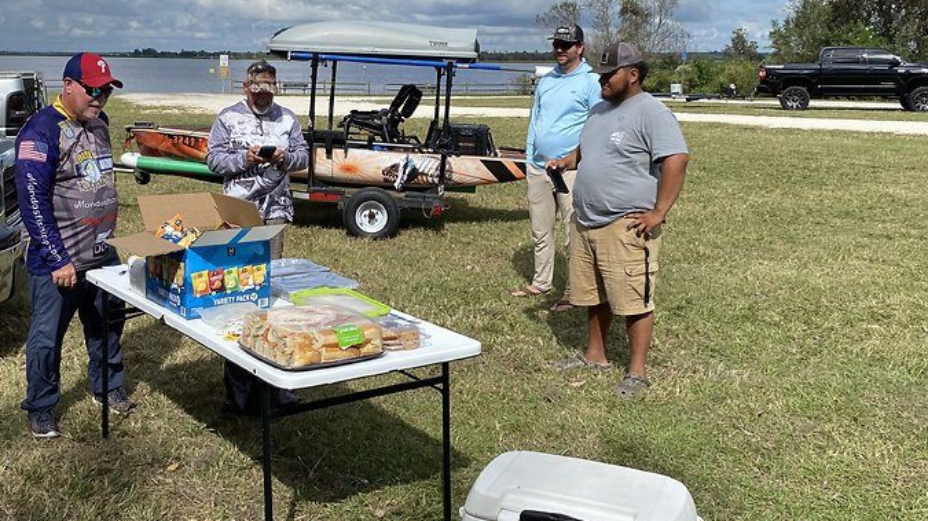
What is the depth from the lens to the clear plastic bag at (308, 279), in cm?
432.0
